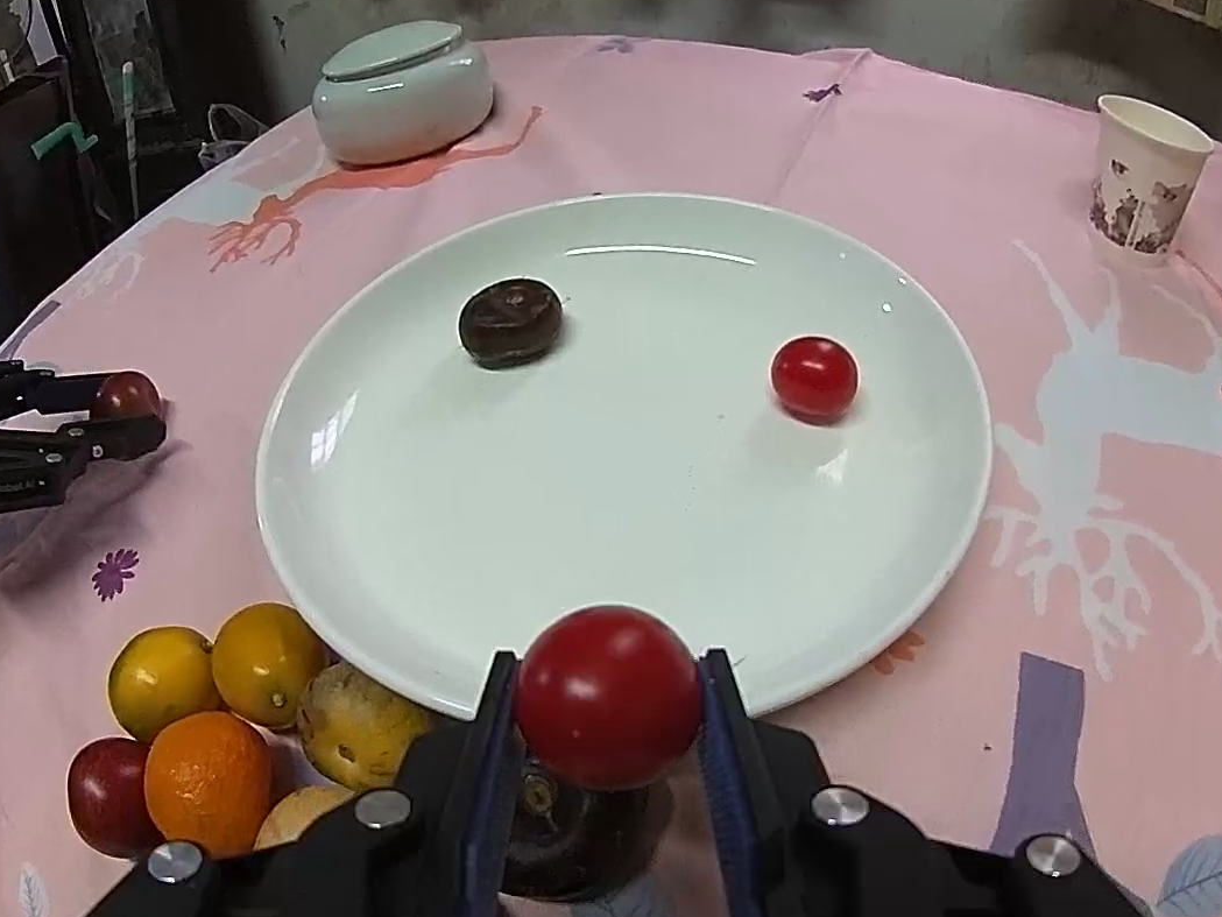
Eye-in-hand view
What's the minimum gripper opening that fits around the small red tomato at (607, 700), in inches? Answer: 1.1 in
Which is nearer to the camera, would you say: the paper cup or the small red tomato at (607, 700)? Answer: the small red tomato
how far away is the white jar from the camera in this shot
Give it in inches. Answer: 16.7 in
